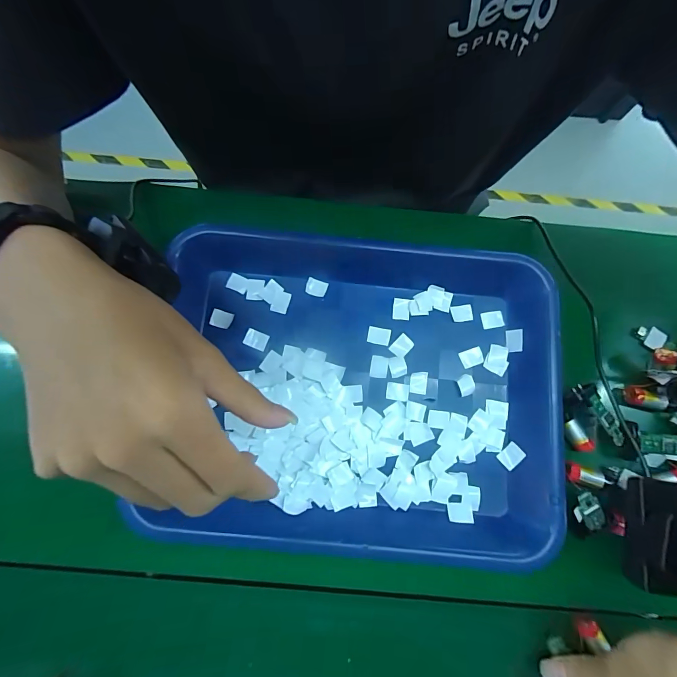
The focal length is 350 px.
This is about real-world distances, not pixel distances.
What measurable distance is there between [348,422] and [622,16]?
0.974ft

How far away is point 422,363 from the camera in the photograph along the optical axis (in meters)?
0.318

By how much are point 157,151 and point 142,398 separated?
1398mm

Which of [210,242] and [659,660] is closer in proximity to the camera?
[659,660]

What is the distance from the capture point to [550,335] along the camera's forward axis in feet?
0.978

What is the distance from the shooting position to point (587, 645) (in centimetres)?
27.3

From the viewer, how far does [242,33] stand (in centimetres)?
29.3

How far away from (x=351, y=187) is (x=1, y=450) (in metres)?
0.423

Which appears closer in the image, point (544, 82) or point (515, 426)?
point (544, 82)

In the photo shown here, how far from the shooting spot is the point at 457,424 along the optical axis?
1.009 ft

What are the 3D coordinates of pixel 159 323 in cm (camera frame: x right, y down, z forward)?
(-8.3, -0.7, 16.6)

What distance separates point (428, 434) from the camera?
11.97 inches

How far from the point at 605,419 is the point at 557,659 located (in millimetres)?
183

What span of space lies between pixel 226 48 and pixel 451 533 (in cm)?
45.0

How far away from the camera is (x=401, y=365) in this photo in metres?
0.316

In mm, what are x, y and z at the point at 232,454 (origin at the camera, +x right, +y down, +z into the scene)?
(-48, 53, 162)

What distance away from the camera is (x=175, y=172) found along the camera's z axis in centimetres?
122.3

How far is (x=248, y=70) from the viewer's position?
12.25 inches

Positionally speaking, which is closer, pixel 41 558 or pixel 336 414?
pixel 336 414

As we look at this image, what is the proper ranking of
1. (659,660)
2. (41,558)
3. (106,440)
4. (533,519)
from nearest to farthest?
1. (106,440)
2. (659,660)
3. (533,519)
4. (41,558)

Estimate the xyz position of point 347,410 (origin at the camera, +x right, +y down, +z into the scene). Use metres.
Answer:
(0.008, 0.063, 0.307)

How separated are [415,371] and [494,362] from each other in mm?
73

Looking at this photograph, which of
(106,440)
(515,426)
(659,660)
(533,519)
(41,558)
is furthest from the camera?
(41,558)
